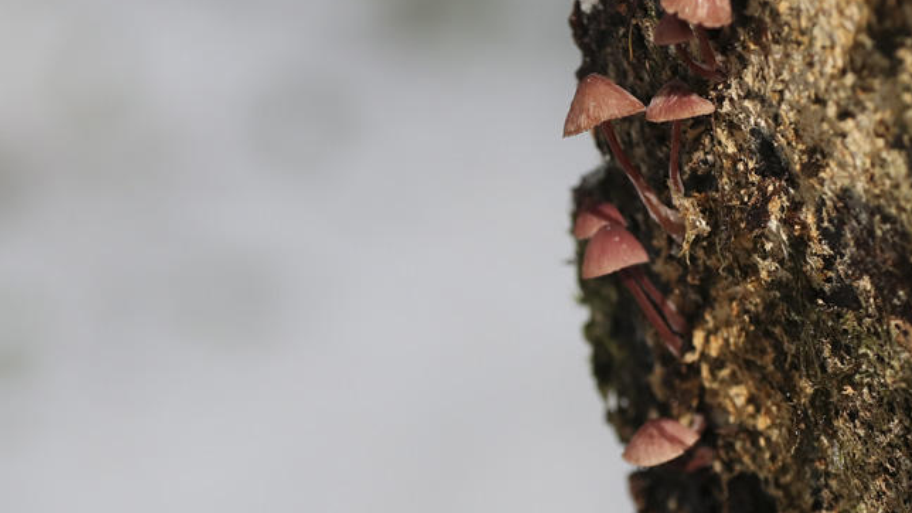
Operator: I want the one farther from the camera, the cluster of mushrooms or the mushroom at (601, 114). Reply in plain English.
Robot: In this photo, of the cluster of mushrooms and the mushroom at (601, 114), the more distant one is the cluster of mushrooms.
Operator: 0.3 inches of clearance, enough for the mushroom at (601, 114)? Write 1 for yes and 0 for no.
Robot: 0
